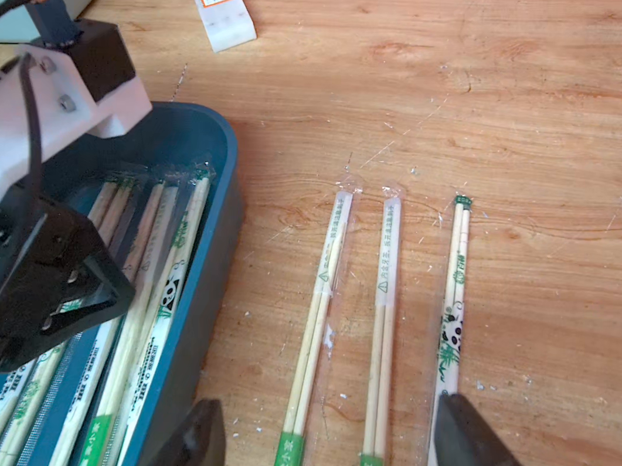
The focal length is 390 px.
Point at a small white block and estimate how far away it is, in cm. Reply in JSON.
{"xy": [221, 9], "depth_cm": 42.2}
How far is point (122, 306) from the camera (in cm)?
22.6
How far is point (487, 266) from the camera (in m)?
0.253
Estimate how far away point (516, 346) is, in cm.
22.5
